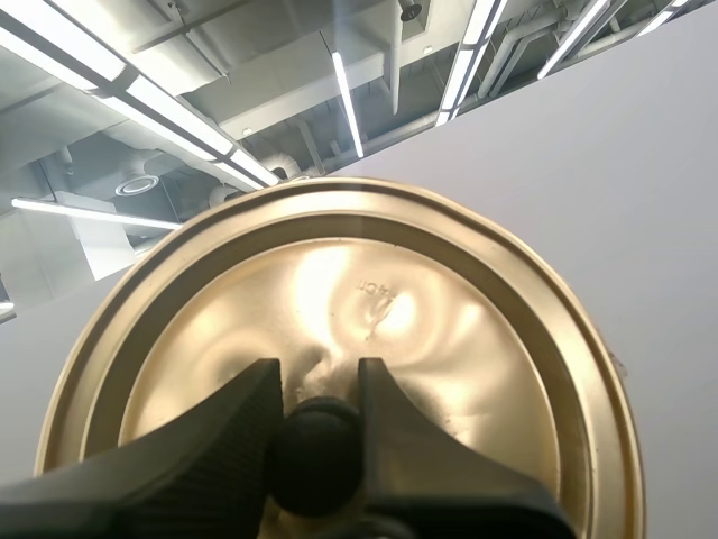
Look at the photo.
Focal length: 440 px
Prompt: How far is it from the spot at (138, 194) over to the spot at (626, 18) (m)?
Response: 3.20 m

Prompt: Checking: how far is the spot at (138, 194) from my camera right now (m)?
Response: 2.76 m

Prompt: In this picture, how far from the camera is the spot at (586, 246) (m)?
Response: 0.30 m

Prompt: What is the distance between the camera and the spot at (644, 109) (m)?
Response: 0.32 m

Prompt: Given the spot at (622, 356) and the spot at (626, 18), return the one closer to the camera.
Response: the spot at (622, 356)

